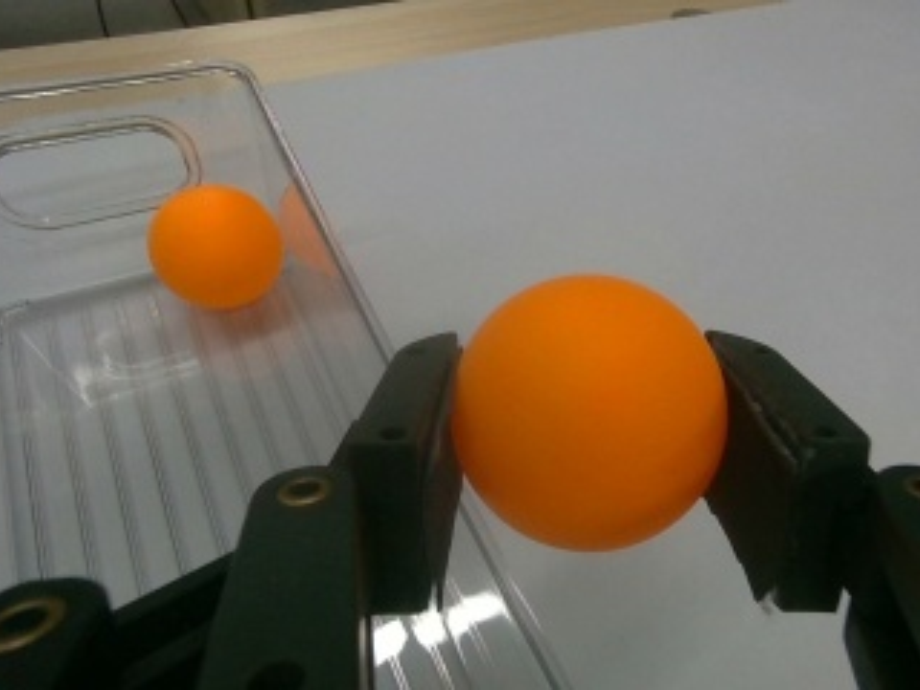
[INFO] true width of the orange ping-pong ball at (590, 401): 4 centimeters
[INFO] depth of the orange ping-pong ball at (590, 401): 7 centimeters
